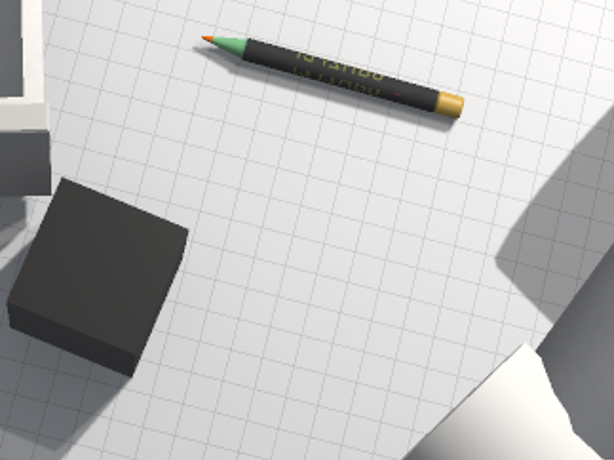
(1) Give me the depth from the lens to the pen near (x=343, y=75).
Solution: Approx. 96.2 cm.
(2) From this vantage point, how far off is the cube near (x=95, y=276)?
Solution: Approx. 88.0 cm.
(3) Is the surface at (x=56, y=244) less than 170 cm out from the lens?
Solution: Yes.
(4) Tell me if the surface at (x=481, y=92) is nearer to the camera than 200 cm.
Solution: Yes.
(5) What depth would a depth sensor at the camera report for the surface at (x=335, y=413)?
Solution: Approx. 93.6 cm.
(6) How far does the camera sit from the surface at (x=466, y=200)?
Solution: Approx. 96.5 cm.
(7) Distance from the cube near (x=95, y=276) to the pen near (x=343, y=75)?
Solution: Approx. 15.8 cm.
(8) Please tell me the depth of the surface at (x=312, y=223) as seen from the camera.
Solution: Approx. 95.5 cm.
